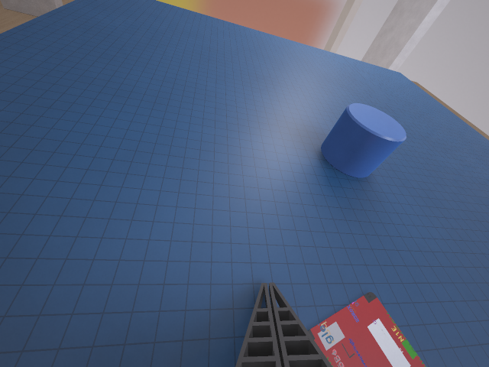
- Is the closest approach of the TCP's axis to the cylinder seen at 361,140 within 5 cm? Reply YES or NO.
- NO
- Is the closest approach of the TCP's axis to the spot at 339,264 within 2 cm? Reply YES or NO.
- NO
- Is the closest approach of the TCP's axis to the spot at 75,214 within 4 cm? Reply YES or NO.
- NO
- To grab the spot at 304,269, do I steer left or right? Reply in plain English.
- For alignment with the spot at 304,269, the direction of travel is right.
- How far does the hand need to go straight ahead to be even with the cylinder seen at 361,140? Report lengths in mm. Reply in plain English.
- The remaining forward travel before the fingers are even with the cylinder seen at 361,140 is 84 mm.
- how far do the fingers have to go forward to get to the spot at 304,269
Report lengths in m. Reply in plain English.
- The approach depth from the fingertips to the spot at 304,269 is about 0.014 m.
